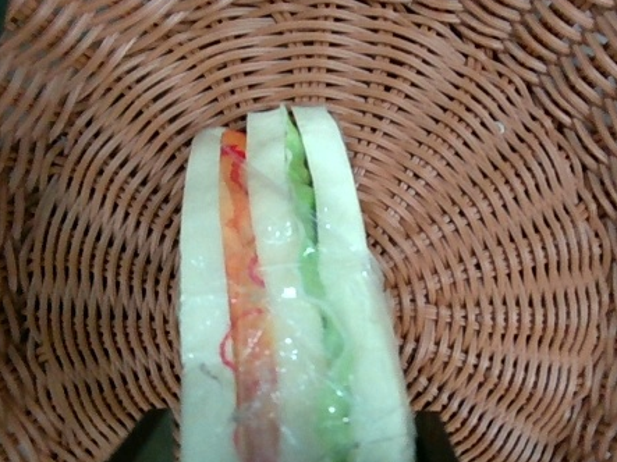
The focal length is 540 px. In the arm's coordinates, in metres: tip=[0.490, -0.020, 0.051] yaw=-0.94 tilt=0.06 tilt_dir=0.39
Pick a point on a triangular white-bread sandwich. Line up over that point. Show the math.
Triangular white-bread sandwich: at (289, 376)
Going straight down, the gripper lands at: (295, 429)
Gap right in the image: about 0.000 m
Gap up in the image: about 0.025 m
Image right, in the arm's axes = (cos(yaw), sin(yaw)) = (cos(-0.94), sin(-0.94)) = (0.590, -0.808)
Image up, in the arm's axes = (-sin(yaw), cos(yaw)) = (0.808, 0.590)
Move = gap right * image right + gap up * image up = 0.000 * (0.590, -0.808) + 0.025 * (0.808, 0.590) = (0.020, 0.015) m
Goal = tip + move = (0.490, -0.020) + (0.020, 0.015) = (0.510, -0.005) m
Length of the move = sqrt(0.020^2 + 0.015^2) = 0.025 m
Lined up to begin with (within 0.02 m)? 0.025 >= 0.02, so no
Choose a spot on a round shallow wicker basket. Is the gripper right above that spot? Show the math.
Round shallow wicker basket: at (556, 194)
Going straight down, the gripper lands at: (295, 429)
Gap right in the image: about 0.094 m
Gap up in the image: about 0.070 m
Image right, in the arm's axes = (cos(yaw), sin(yaw)) = (cos(-0.94), sin(-0.94)) = (0.590, -0.808)
Image up, in the arm's axes = (-sin(yaw), cos(yaw)) = (0.808, 0.590)
Move = gap right * image right + gap up * image up = 0.094 * (0.590, -0.808) + 0.070 * (0.808, 0.590) = (0.112, -0.035) m
Goal = tip + move = (0.490, -0.020) + (0.112, -0.035) = (0.602, -0.055) m
Length of the move = sqrt(0.112^2 + (-0.035)^2) = 0.117 m
Lined up (within 0.02 m)? 0.117 >= 0.02, so no
